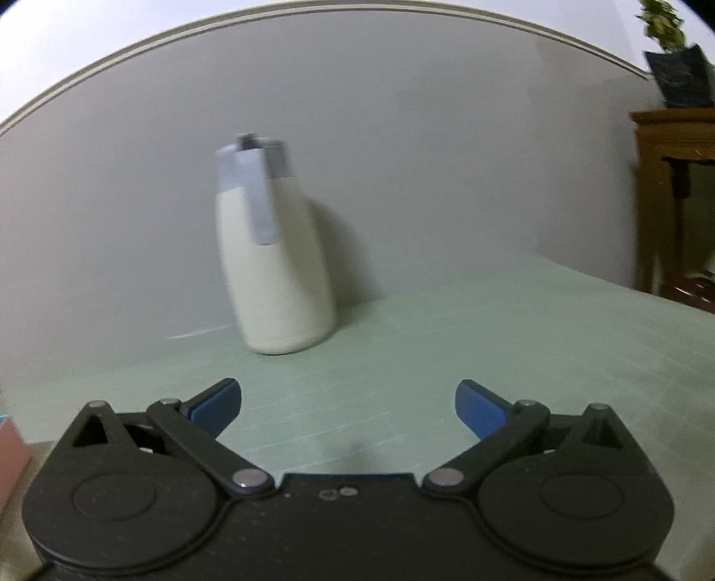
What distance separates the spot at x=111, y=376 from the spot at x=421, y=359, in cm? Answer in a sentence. I get 46.8 cm.
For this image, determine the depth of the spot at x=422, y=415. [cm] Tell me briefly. Around 25.0 cm.
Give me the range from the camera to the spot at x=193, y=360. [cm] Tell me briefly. Roughly 44.0 cm from the viewpoint.
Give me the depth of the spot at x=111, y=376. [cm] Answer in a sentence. It's about 42.6 cm away.
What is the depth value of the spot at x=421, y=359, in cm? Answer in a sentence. It's about 33.6 cm away.
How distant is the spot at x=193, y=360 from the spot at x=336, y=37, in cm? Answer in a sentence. I'd say 56.9 cm.
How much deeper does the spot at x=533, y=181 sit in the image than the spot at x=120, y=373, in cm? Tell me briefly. By about 12.8 cm.
